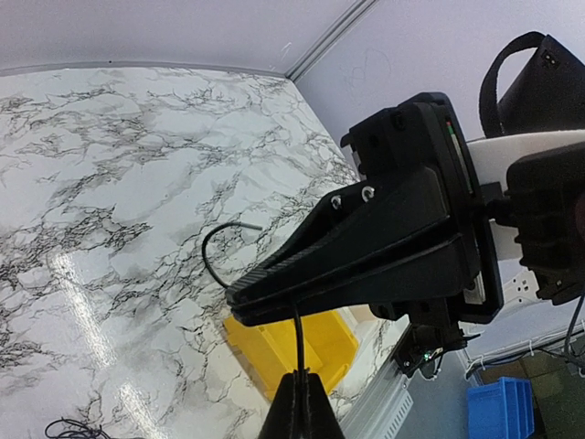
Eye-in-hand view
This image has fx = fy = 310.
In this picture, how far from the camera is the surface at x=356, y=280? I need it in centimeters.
Maybe 9.6 cm.
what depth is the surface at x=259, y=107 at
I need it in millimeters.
Estimated at 649 mm.
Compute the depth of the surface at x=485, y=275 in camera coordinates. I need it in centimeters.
About 11.2 cm from the camera.
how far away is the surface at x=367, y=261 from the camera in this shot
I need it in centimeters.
Around 10.2 cm.
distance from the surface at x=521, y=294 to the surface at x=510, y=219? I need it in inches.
About 15.7 in apart.
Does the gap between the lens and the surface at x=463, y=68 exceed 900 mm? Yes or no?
No.
